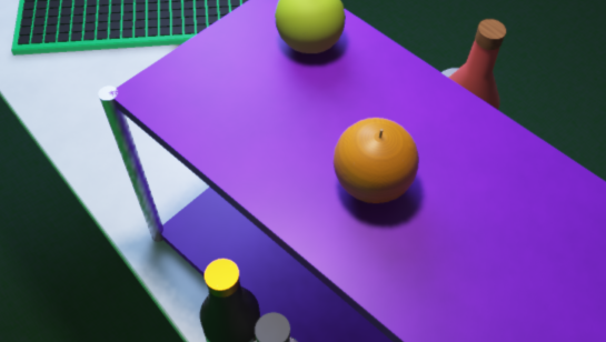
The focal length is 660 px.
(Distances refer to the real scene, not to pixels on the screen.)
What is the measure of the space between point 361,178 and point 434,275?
10.2cm

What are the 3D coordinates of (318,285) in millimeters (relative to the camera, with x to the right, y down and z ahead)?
(20, 144, 834)

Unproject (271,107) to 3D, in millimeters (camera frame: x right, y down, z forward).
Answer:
(-30, -62, 641)

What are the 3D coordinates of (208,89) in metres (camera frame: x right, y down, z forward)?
(-0.091, -0.079, 0.652)

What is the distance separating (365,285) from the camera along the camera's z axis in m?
0.540

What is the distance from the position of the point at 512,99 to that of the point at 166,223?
60.72 inches

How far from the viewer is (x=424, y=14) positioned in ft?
7.650

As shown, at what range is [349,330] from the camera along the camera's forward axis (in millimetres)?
802

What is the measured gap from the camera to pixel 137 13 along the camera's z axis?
1.091 m

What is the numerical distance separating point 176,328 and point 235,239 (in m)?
0.129

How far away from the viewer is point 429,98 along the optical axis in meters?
0.650

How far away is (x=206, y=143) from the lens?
616mm

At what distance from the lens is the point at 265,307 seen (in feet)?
2.686

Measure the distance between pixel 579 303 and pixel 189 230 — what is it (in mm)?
510

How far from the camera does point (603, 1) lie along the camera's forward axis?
7.853ft

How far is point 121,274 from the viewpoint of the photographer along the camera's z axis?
5.831 ft
